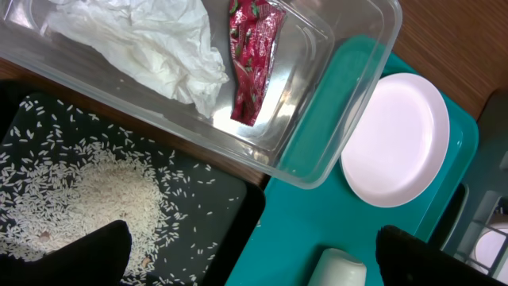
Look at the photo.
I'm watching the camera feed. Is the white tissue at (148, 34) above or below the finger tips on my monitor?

above

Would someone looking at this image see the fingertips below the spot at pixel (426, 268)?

no

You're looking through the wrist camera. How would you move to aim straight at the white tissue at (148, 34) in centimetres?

9.5 left / 5.9 up

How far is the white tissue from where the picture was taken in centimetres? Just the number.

23.1

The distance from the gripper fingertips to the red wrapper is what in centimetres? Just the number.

22.6

